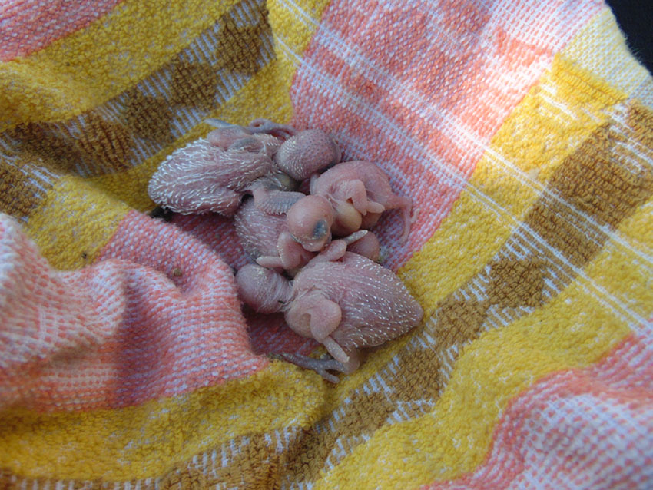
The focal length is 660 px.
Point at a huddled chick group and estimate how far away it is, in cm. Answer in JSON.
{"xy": [299, 232], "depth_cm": 16.6}
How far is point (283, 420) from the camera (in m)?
0.150
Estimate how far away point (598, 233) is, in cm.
14.2
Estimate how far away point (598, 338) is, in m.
0.134
